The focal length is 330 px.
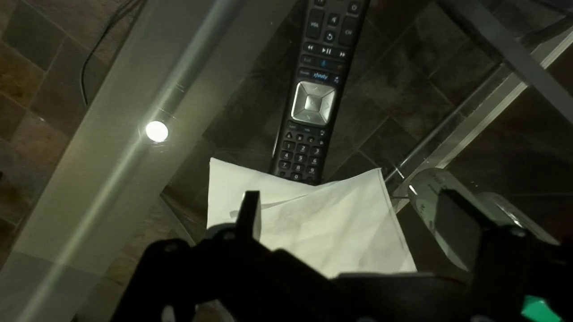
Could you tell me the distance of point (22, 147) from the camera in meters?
1.139

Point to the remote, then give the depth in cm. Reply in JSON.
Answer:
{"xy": [319, 78], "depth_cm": 26.9}

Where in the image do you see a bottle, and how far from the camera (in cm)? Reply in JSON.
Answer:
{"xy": [425, 192], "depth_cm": 31.3}

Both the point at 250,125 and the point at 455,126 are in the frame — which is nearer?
the point at 250,125

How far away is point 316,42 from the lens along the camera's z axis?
260mm

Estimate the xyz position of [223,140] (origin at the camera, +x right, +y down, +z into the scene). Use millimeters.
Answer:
(-63, -22, 319)

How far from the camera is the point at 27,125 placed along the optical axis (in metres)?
1.109

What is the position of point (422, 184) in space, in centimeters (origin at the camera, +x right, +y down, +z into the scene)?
(13.2, 2.1, 32.3)

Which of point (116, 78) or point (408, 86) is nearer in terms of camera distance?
point (116, 78)

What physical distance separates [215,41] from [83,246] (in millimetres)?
276

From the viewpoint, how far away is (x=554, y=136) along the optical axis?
346 millimetres

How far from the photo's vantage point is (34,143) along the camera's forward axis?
1132 millimetres

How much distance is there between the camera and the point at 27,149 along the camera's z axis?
3.744 ft

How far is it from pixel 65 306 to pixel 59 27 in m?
0.915

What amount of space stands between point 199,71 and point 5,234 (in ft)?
4.838

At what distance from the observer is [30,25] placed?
983 mm

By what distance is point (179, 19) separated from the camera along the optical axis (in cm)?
27.7

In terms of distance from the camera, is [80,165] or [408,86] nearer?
[80,165]

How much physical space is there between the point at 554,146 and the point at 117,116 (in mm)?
453
